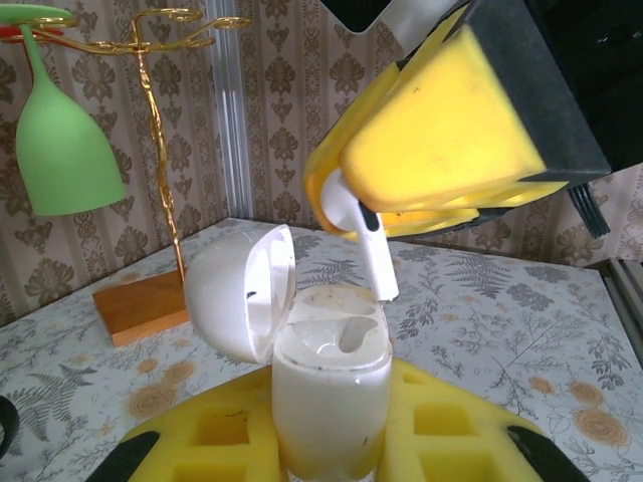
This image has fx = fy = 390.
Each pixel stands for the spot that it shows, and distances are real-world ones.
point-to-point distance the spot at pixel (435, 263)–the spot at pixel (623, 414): 0.328 m.
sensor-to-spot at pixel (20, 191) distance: 0.501 m.
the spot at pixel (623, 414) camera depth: 0.344 m.
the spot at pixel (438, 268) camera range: 0.618 m.
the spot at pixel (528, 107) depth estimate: 0.081 m.
